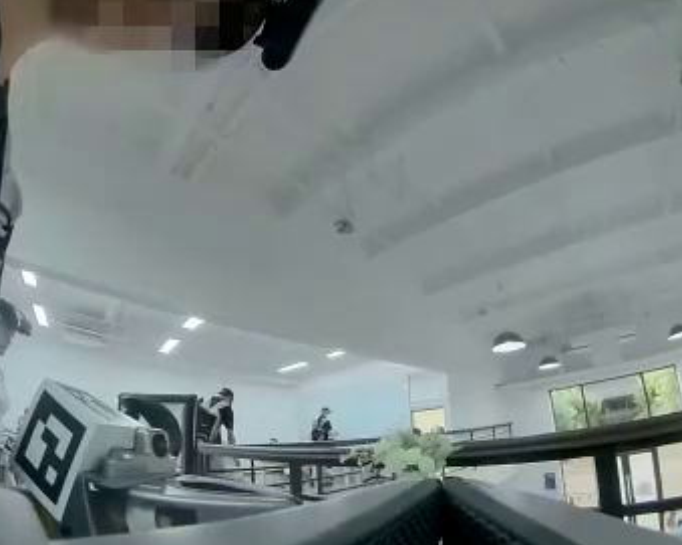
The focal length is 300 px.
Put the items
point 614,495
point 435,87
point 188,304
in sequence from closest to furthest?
1. point 614,495
2. point 435,87
3. point 188,304

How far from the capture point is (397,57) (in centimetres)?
226.1

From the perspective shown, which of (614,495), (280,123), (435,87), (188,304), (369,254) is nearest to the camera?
(614,495)

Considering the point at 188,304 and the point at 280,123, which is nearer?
the point at 280,123

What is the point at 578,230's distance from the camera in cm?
361.0

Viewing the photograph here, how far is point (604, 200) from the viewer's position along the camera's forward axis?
10.136ft

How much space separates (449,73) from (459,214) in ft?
5.958

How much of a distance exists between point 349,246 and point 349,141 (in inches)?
67.38

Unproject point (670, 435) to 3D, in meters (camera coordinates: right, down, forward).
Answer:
(0.757, 0.366, 0.370)

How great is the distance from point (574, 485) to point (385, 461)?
7.899m

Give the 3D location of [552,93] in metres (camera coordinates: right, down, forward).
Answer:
(1.786, -1.789, 2.264)

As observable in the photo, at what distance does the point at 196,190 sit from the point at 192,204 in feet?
0.507

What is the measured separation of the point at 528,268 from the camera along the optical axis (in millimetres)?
4388

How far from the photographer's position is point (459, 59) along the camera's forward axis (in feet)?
7.240

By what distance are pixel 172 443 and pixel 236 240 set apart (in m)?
3.175

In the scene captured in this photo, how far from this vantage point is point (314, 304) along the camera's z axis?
416.1cm

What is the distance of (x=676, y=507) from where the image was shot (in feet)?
0.959

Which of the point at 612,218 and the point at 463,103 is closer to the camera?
the point at 463,103

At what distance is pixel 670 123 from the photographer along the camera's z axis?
6.365 ft

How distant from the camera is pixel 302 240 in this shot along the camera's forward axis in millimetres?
4084

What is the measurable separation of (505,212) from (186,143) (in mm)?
3670

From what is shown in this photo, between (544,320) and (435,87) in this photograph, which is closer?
(435,87)

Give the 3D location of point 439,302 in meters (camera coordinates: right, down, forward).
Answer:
(1.817, 0.537, 5.502)
